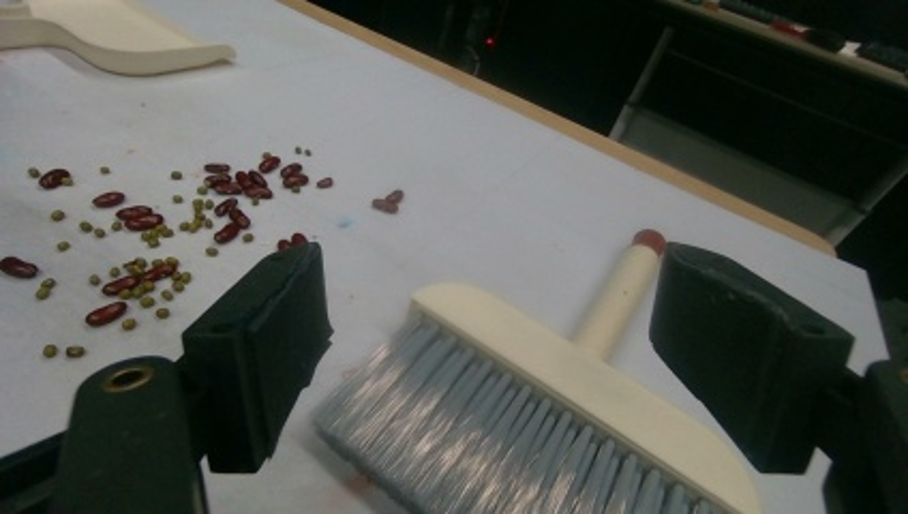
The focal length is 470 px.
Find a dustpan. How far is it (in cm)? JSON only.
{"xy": [93, 26], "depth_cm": 39.3}
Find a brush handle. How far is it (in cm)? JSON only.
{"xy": [626, 288], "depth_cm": 29.0}
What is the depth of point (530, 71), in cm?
182.5
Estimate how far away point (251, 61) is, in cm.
42.0
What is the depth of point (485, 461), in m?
0.179
